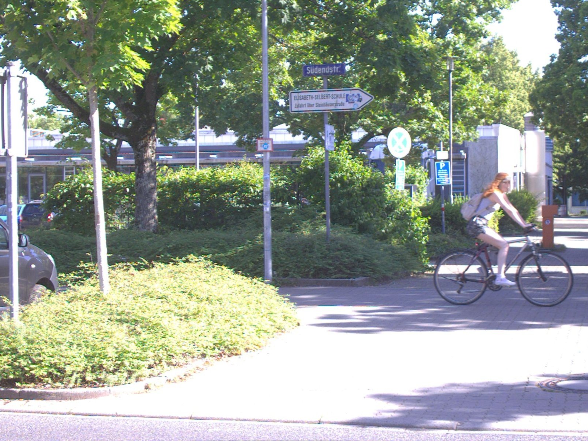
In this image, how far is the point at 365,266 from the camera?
1985 cm

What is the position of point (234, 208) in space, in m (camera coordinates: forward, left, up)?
(23.22, 1.10, 0.23)

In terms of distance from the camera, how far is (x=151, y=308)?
11879 mm

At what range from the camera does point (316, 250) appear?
64.2ft

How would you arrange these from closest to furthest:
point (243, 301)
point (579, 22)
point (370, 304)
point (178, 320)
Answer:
point (178, 320), point (243, 301), point (370, 304), point (579, 22)

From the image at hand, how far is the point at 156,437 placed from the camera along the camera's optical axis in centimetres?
882

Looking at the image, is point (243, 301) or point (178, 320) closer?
point (178, 320)

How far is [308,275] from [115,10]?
7788 mm

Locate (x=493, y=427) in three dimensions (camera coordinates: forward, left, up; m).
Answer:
(9.18, -1.45, -1.50)

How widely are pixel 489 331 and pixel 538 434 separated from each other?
5.25m

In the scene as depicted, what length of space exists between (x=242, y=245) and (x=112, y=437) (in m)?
11.2

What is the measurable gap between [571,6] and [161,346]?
44.8 m

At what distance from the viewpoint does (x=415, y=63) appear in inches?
818

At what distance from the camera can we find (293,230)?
21.5 metres

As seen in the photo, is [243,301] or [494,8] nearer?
[243,301]

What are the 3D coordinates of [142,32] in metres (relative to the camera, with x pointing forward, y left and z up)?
(11.74, 1.41, 1.75)

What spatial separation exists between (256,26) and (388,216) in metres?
4.39

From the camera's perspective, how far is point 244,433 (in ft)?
29.6

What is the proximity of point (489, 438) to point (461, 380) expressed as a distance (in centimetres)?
213

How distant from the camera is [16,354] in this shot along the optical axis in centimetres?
1056

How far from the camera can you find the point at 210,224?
23171 mm

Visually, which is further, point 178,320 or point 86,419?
point 178,320

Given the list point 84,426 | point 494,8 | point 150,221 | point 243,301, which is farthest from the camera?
point 494,8
